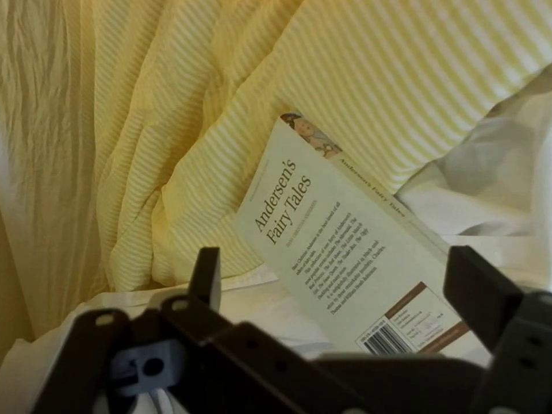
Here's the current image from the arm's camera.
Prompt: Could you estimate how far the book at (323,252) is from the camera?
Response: approximately 32.7 cm

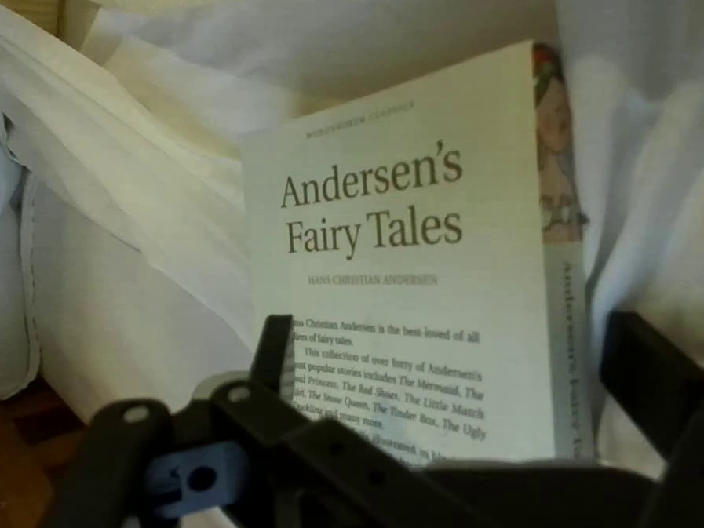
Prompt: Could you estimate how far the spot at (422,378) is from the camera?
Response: approximately 17.7 cm

